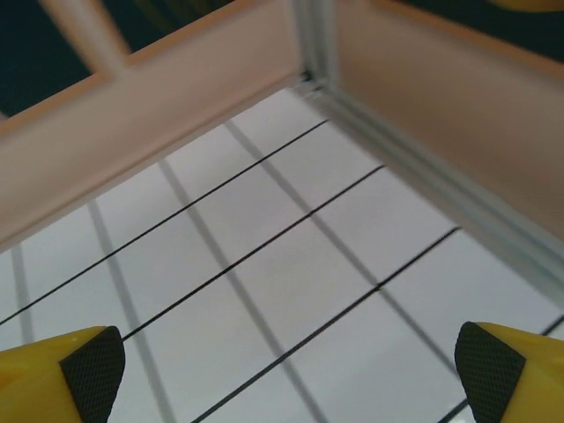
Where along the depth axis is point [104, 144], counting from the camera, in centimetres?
43.2
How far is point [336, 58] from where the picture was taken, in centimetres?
47.2
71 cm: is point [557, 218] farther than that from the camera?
Nope.
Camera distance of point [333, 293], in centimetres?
30.4
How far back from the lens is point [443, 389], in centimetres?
24.7
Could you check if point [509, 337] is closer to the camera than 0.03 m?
Nope.
